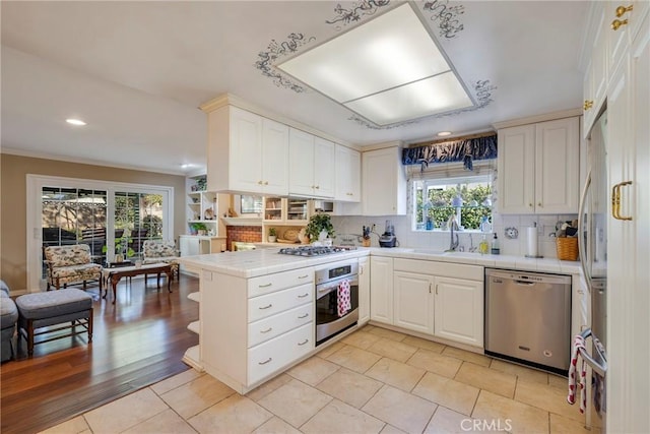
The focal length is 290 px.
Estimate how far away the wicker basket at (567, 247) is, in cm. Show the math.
Edges: (567, 236), (567, 261)
True size: about 21.9 cm
Size in pixels = 261 - 236 = 25 px
Distance = focal length * true size / size in pixels = 290 * 21.9 / 25 = 254.0 cm
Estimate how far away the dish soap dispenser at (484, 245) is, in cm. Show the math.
Edges: (484, 233), (483, 254)
True size: about 23.1 cm
Size in pixels = sqrt((484 - 483)^2 + (254 - 233)^2) = 21 px
Distance = focal length * true size / size in pixels = 290 * 23.1 / 21 = 319.0 cm
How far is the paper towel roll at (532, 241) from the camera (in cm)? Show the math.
Edges: (532, 225), (532, 257)
True size: about 31.8 cm
Size in pixels = 257 - 225 = 32 px
Distance = focal length * true size / size in pixels = 290 * 31.8 / 32 = 288.2 cm
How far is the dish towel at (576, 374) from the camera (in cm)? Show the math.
Edges: (581, 335), (580, 412)
True size: about 36.8 cm
Size in pixels = sqrt((581 - 580)^2 + (412 - 335)^2) = 77 px
Distance = focal length * true size / size in pixels = 290 * 36.8 / 77 = 138.6 cm
